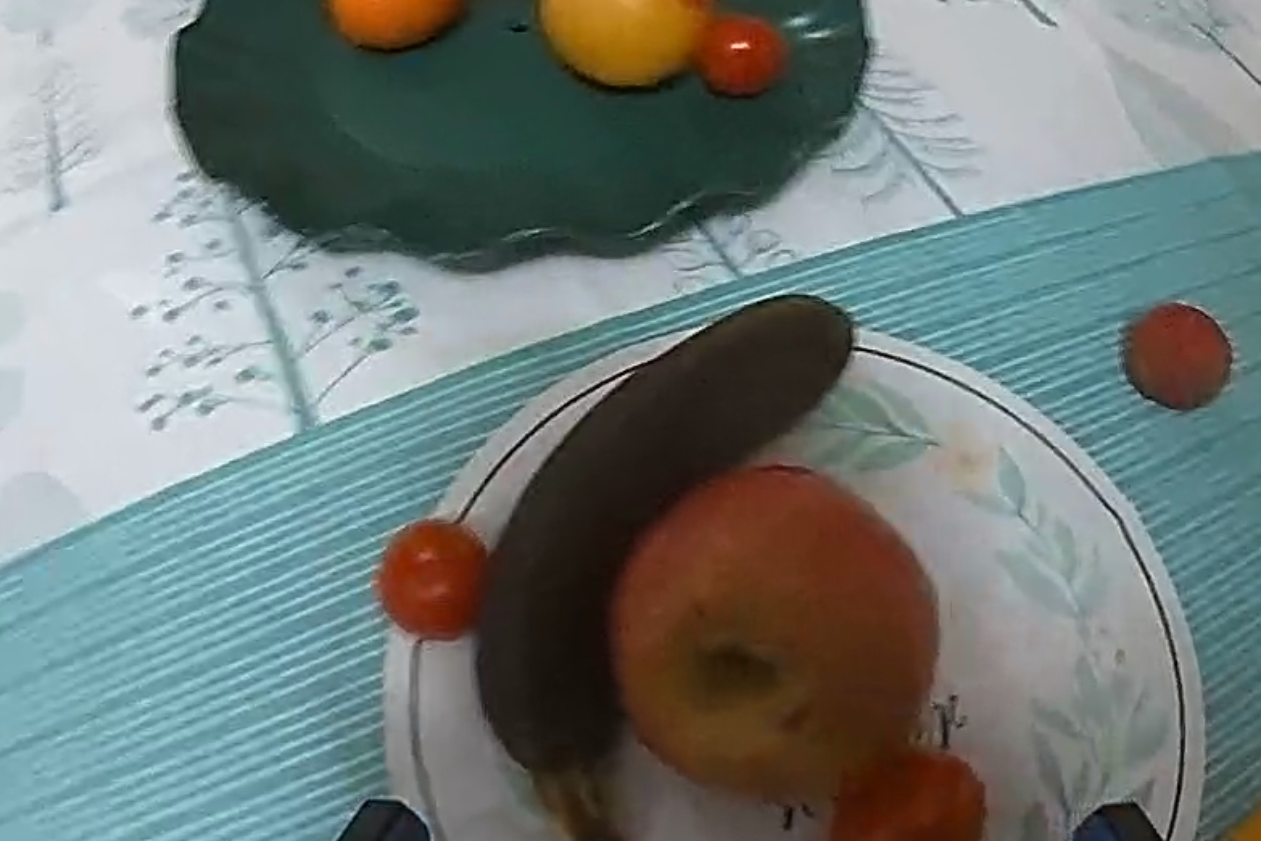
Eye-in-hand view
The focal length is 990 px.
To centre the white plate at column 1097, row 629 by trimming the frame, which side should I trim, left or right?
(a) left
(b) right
(a)
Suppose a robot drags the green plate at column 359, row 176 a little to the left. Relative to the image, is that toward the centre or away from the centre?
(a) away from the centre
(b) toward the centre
(a)
